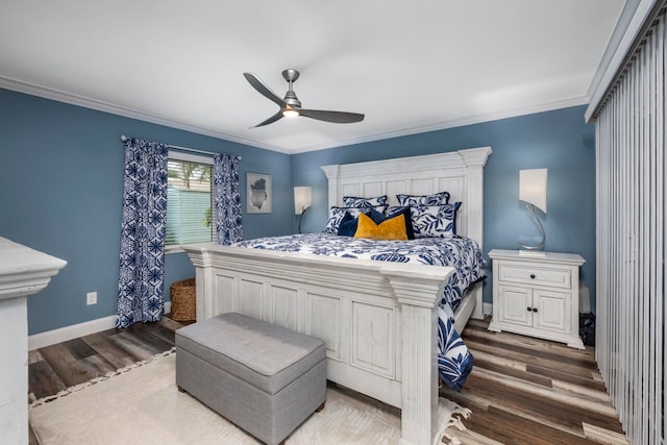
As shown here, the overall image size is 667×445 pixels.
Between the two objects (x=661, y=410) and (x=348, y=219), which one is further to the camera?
(x=348, y=219)

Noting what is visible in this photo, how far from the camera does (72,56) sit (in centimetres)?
212

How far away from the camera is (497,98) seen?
115 inches

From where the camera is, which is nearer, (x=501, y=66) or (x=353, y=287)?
(x=353, y=287)

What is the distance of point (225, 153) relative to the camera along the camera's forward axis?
4.18 meters

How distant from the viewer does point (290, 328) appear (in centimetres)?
203

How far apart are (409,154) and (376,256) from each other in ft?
8.07

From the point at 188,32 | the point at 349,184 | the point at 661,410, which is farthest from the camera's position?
the point at 349,184

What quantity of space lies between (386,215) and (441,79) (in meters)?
1.65

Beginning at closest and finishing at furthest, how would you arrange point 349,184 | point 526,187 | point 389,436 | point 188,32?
point 389,436
point 188,32
point 526,187
point 349,184

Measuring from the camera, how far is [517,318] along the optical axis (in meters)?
2.83

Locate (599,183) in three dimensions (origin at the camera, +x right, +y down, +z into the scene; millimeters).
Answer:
(1933, -280, 2150)

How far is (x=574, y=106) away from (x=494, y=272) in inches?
72.3

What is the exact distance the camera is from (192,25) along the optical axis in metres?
1.80

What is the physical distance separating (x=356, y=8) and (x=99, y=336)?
3.53m

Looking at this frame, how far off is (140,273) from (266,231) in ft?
6.33

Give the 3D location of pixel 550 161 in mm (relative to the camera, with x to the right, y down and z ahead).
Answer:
(2247, -636, 3062)

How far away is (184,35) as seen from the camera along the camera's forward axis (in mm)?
1902

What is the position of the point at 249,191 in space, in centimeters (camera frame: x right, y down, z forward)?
(-128, -48, 451)

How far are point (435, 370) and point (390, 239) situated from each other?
158 cm

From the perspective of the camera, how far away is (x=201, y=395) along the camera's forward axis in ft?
5.81

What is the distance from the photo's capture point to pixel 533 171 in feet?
9.59

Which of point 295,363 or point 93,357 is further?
point 93,357
